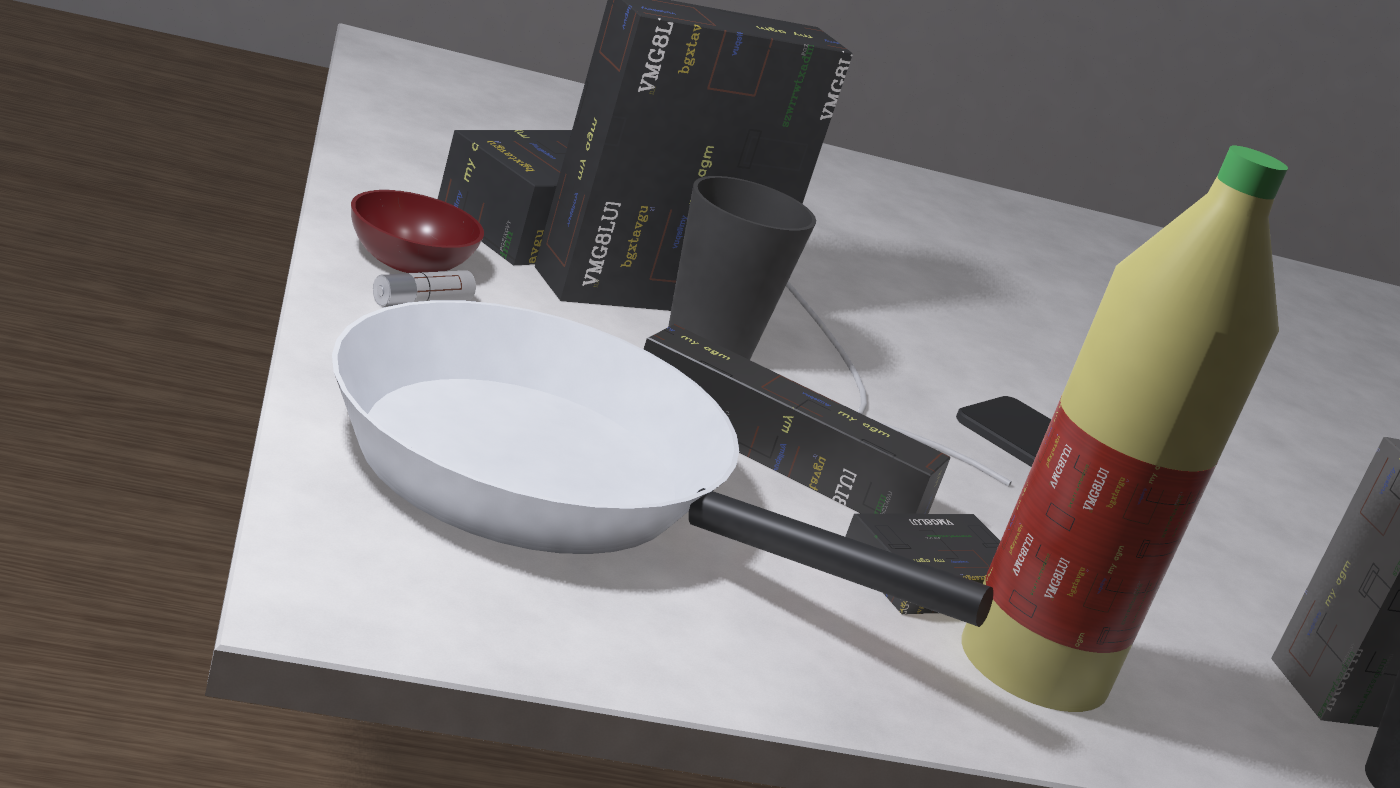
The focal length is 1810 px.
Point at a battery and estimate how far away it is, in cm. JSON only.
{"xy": [423, 287], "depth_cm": 120.6}
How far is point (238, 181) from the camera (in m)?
2.96
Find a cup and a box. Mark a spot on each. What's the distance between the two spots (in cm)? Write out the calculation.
Cup: pixel (736, 259), depth ≈ 122.6 cm
Box: pixel (808, 431), depth ≈ 113.2 cm
Offset in the image plane ≈ 12.2 cm
Depth offset = 122.6 − 113.2 = 9.4 cm
Distance = √(offset in the image plane² + depth offset²) = √(12.2² + 9.4²) = 15.4 cm
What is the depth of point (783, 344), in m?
1.34
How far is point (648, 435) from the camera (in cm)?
112.3
